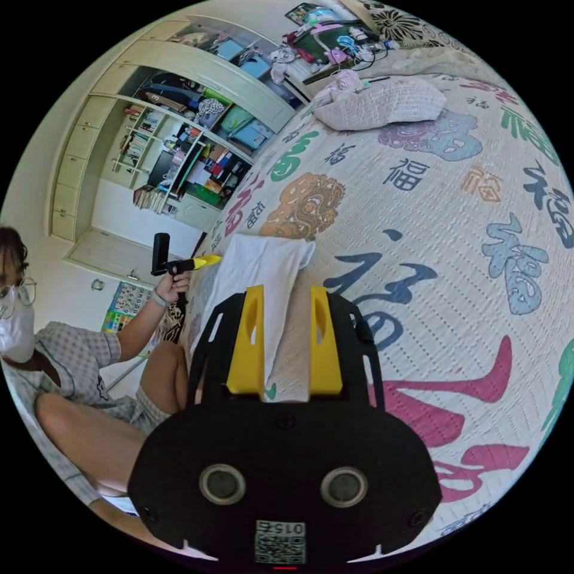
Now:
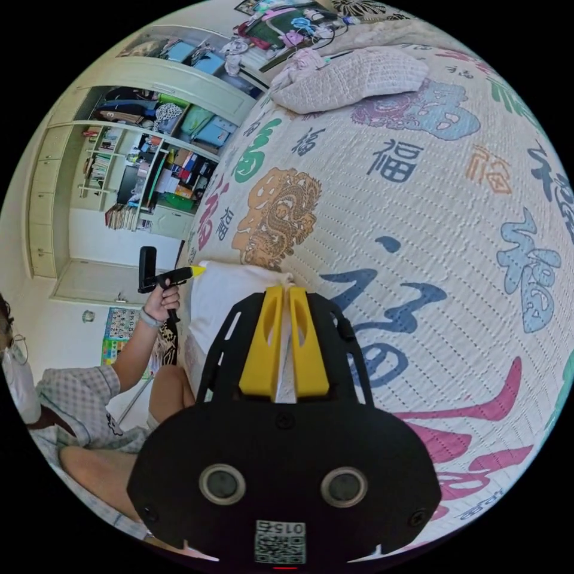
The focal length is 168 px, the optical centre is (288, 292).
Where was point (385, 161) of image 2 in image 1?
[398, 174]
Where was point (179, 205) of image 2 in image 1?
[207, 198]
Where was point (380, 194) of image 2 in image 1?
[391, 198]
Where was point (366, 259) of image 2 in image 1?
[374, 245]
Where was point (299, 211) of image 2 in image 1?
[325, 207]
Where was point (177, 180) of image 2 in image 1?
[208, 174]
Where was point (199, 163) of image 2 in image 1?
[232, 161]
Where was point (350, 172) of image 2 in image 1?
[369, 181]
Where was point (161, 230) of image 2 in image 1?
[185, 218]
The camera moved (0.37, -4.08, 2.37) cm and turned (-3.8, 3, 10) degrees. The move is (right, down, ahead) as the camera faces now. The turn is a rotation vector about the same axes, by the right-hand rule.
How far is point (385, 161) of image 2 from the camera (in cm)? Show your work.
In image 1: (398, 174)
Lens distortion: too large to triangulate
Depth ≈ 10.8 cm
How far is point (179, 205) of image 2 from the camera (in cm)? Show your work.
In image 1: (207, 198)
Lens distortion: too large to triangulate
Depth ≈ 154.6 cm
